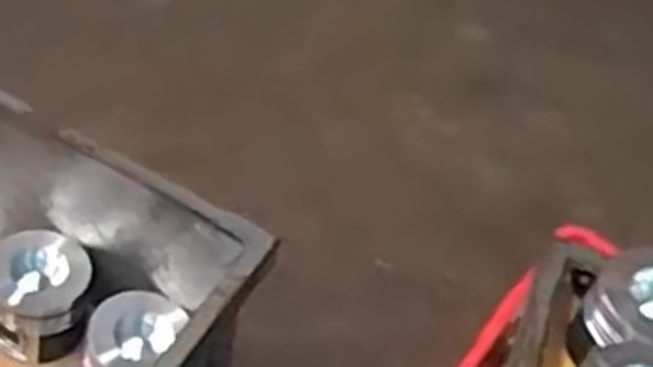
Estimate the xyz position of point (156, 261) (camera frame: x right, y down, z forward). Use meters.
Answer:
(-0.179, 0.082, 1.148)

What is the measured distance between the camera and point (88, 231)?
3.902ft

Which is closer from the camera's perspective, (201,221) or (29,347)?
(201,221)

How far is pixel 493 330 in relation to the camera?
5.469 ft

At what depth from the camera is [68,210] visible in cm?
119.9

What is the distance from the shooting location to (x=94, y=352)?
45.37 inches

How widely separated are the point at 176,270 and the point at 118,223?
82 mm

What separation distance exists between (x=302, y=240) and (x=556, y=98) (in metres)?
0.622

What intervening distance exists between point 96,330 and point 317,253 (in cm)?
131.6

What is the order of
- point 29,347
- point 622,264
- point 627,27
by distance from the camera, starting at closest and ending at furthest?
point 622,264 → point 29,347 → point 627,27

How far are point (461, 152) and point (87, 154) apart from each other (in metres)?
1.457

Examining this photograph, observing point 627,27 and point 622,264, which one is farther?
point 627,27

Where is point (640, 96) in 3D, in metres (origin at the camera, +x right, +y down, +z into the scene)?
(0.639, -0.180, 2.376)

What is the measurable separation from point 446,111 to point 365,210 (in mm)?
283

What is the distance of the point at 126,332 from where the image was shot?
1.147 m

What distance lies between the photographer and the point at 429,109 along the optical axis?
2.483 m

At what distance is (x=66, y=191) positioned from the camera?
3.883 feet

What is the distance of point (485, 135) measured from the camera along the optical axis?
2.452 meters

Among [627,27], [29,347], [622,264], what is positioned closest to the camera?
[622,264]

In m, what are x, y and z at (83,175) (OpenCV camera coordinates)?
(-0.259, -0.009, 1.149)

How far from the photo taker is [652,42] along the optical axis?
7.825ft

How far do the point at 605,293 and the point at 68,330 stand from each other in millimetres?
559
